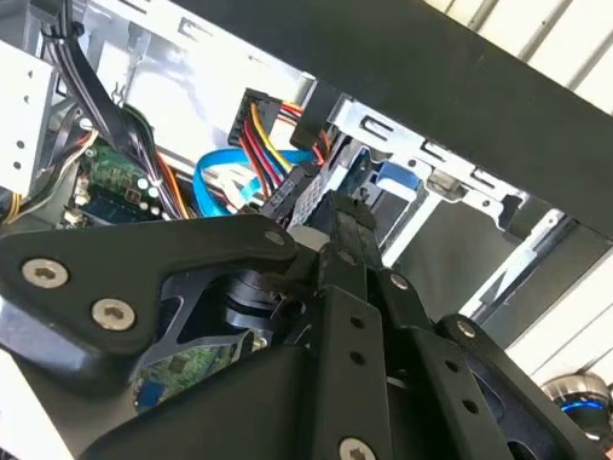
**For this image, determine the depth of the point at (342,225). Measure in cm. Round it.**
15 cm or so.

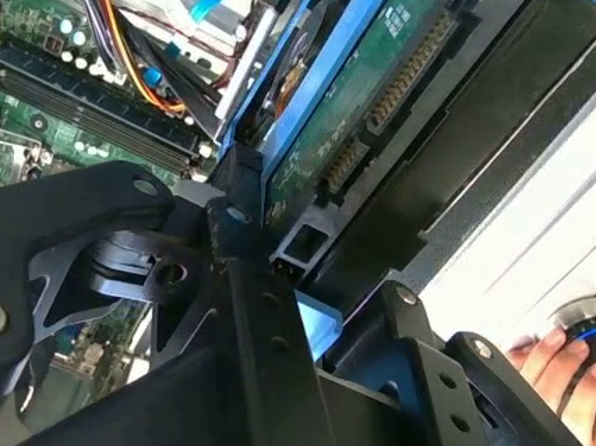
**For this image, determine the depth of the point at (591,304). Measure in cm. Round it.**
44 cm or so.

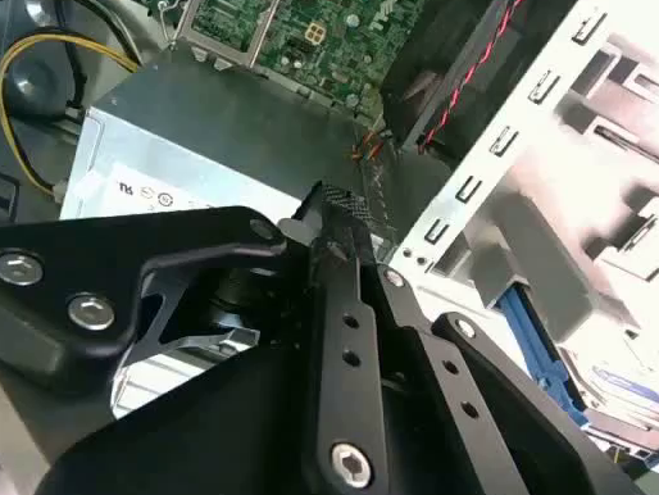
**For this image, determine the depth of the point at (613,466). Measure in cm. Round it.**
10 cm or so.

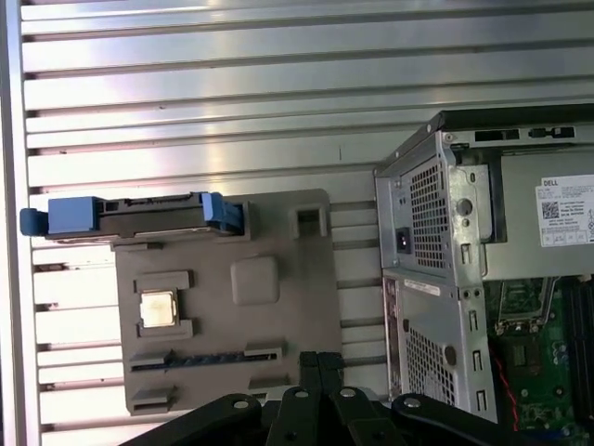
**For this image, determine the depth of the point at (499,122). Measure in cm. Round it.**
21 cm or so.

